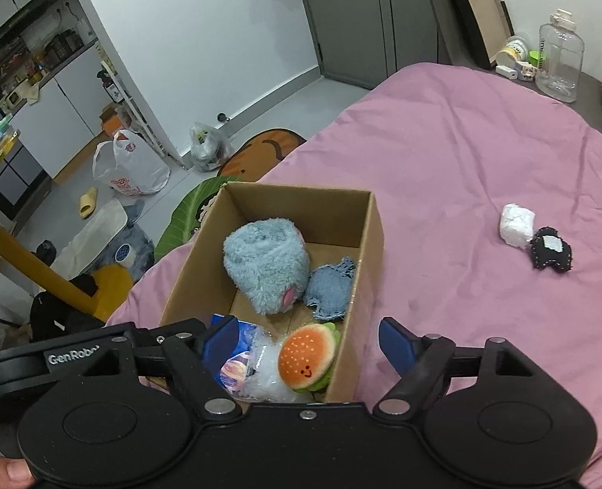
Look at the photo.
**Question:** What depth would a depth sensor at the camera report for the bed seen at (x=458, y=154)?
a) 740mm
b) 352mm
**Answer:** b)

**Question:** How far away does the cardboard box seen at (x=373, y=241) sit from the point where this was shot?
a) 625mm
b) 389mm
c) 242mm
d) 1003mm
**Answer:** c)

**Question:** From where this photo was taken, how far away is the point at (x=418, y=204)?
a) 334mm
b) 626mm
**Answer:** a)

